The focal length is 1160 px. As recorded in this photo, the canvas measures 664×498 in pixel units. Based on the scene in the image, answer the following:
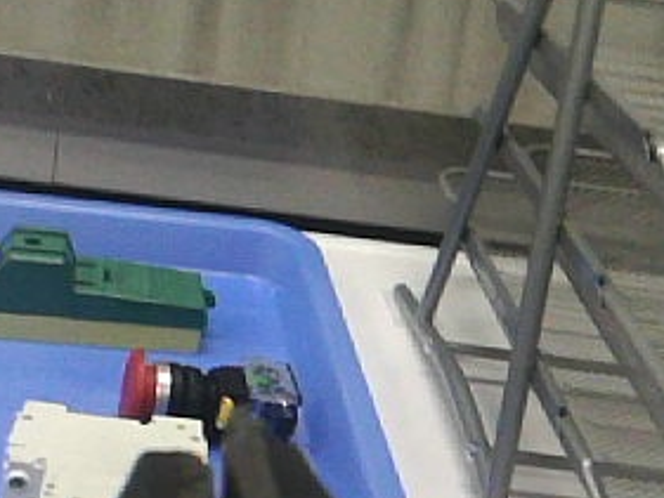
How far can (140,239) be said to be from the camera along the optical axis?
652 mm

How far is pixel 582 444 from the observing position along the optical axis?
441 mm

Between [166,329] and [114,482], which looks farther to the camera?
[166,329]

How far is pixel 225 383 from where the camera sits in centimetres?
50.8

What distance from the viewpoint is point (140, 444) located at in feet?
1.45

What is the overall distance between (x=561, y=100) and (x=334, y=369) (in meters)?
0.16

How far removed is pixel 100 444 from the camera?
43.7 cm

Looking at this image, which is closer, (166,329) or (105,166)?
(166,329)

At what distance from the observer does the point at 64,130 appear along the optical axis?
27.55 inches

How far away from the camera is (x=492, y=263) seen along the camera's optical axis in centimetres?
57.1

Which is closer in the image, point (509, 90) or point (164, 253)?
point (509, 90)

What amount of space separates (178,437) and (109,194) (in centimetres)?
30.3

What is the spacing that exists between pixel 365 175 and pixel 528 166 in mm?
215

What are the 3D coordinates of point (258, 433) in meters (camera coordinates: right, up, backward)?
(-0.007, -0.018, -0.115)

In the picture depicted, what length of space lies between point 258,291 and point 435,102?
175 millimetres

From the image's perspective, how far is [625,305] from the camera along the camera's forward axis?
0.42 m

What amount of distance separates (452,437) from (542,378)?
10.0cm

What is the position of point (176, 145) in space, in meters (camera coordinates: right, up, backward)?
(-0.096, 0.064, -0.711)

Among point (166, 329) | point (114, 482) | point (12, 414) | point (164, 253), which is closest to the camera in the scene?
point (114, 482)

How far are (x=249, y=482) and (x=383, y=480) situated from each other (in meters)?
0.38

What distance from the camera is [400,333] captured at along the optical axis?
0.65m

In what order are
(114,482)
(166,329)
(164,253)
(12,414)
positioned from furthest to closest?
(164,253), (166,329), (12,414), (114,482)

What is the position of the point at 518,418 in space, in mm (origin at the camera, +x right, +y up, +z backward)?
(76, -70, -491)
